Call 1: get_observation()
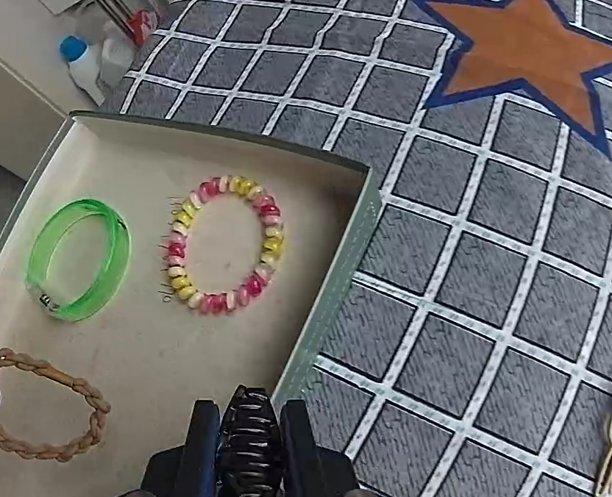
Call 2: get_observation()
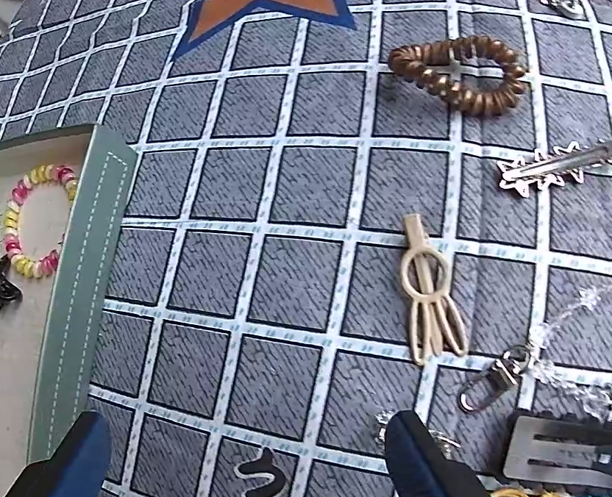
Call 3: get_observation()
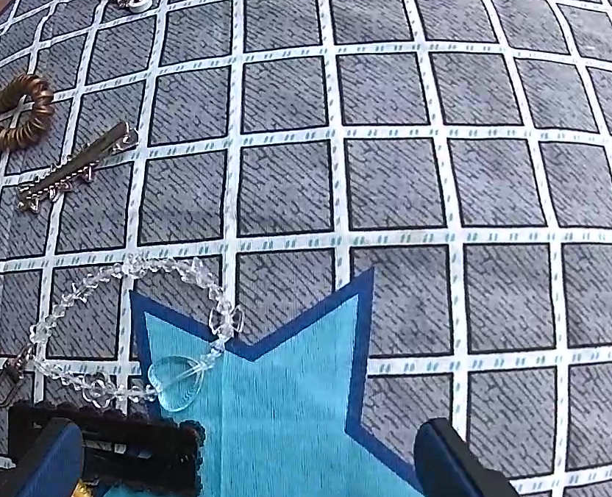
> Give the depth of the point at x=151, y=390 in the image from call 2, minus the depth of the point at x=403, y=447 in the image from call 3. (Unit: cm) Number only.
5.1
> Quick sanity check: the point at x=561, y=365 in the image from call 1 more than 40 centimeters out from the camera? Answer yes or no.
no
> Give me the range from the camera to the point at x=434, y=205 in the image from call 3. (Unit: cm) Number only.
15.6
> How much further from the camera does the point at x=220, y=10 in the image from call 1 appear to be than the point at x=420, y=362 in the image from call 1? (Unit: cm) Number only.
11.8
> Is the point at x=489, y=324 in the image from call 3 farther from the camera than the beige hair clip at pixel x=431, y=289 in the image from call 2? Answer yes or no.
no
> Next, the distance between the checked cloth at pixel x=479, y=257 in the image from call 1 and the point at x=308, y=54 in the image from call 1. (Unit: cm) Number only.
16.6
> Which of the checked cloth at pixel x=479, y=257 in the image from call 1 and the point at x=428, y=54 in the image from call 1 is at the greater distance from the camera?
point at x=428, y=54 in the image from call 1
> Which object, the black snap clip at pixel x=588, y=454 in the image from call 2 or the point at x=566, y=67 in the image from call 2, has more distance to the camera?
point at x=566, y=67 in the image from call 2
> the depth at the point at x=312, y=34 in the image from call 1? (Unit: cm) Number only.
27.5
